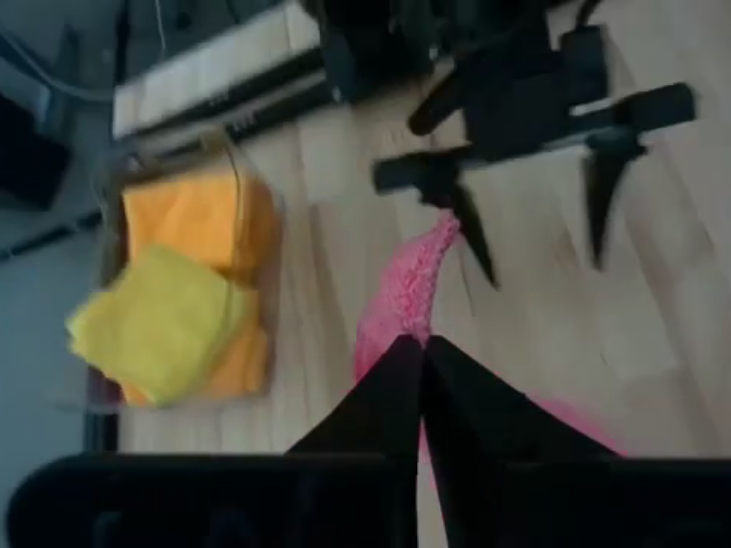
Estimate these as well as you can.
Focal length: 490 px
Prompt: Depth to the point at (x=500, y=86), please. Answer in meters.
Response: 0.252

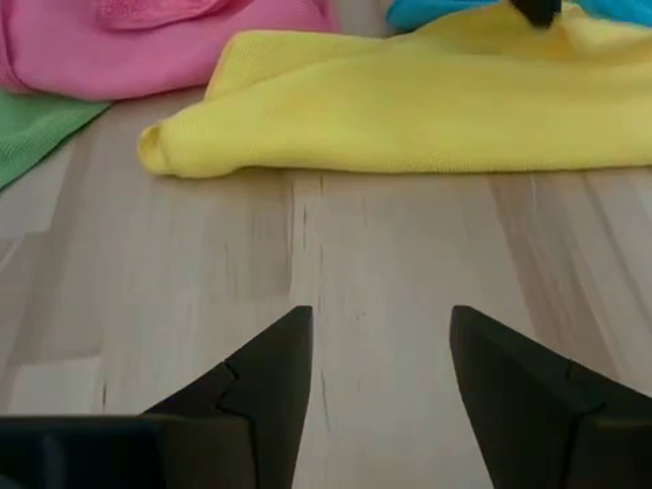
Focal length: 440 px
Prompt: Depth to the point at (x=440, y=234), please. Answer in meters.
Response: 0.226

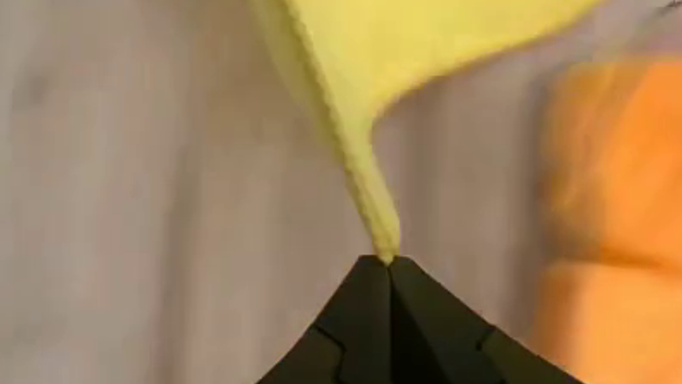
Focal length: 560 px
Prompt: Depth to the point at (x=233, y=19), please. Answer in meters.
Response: 0.315

